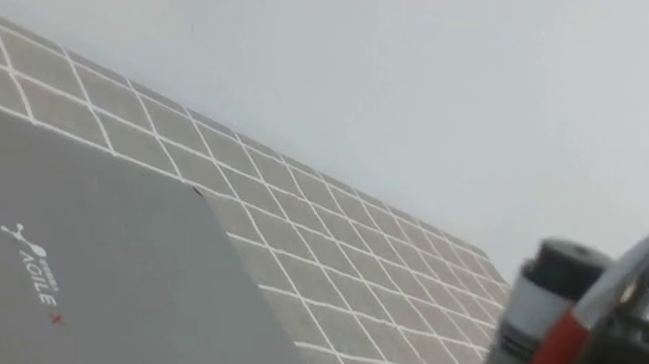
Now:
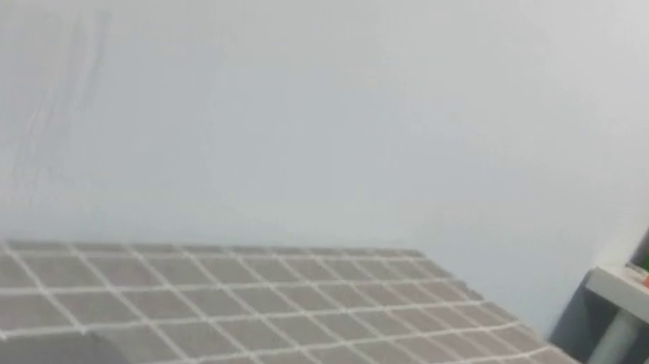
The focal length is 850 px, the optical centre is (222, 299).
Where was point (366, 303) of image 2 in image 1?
[428, 271]
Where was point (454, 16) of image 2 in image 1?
[610, 34]
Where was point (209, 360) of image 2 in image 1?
[286, 255]
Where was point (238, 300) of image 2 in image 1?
[319, 219]
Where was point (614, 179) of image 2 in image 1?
out of view
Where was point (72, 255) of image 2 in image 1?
[185, 118]
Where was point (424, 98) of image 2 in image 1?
[549, 103]
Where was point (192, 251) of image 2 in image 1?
[288, 162]
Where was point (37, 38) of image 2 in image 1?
out of view
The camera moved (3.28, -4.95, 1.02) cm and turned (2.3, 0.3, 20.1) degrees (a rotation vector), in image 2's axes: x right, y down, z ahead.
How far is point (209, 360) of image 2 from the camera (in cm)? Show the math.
Match in image 1: (286, 255)
Lens distortion: small
Without the rotation = (286, 255) rotated by (-2.3, -0.3, -20.1) degrees = (268, 270)
Disparity in y = 270 - 360 = -90 px
Pixels from centre = 270 - 299 = -29 px
Depth = (focal length * move down - pixels from centre * move ahead) / disparity = (850 * (-4.95) - (-29) * 1.02) / (-90) = (-4207.5 - (-29.58)) / (-90) = -4177.92 / (-90) = 46.4 cm
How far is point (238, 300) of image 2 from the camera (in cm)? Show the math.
Match in image 1: (319, 219)
Lens distortion: small
Without the rotation = (319, 219) rotated by (-2.3, -0.3, -20.1) degrees = (287, 225)
Disparity in y = 225 - 300 = -75 px
Pixels from centre = 225 - 299 = -74 px
Depth = (focal length * move down - pixels from centre * move ahead) / disparity = (850 * (-4.95) - (-74) * 1.02) / (-75) = (-4207.5 - (-75.48)) / (-75) = -4132.02 / (-75) = 55.1 cm
